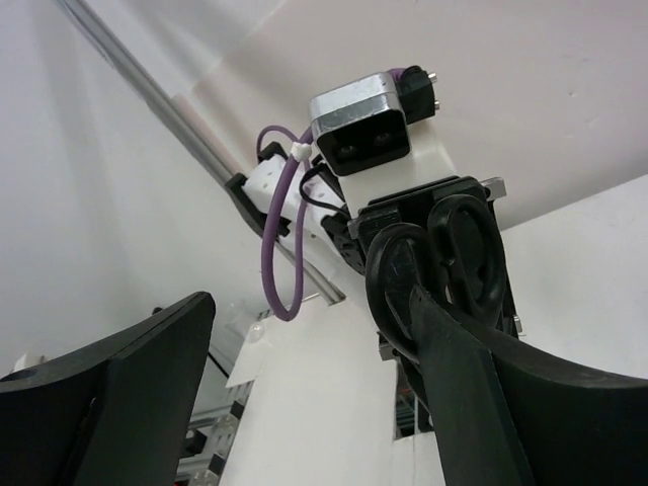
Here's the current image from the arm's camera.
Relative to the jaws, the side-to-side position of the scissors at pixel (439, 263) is 47 mm to the right.
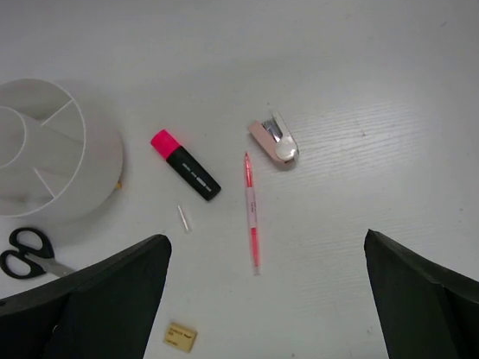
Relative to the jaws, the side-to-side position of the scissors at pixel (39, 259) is 291 mm to the left.
